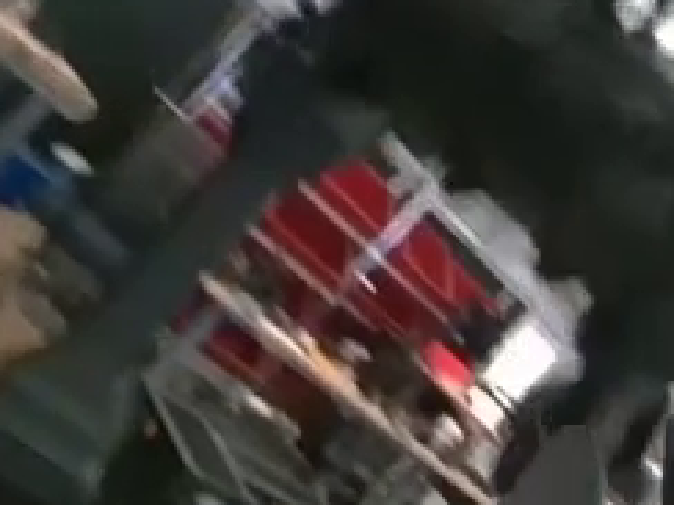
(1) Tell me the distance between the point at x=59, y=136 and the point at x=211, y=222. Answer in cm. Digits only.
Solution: 320.4
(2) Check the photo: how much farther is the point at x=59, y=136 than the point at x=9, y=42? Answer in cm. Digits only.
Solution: 137.1
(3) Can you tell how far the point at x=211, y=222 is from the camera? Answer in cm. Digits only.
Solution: 51.8
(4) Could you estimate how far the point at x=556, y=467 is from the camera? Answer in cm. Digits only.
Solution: 8.6
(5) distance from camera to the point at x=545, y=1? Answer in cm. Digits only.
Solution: 24.7
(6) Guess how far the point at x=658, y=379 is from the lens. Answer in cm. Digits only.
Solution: 19.1
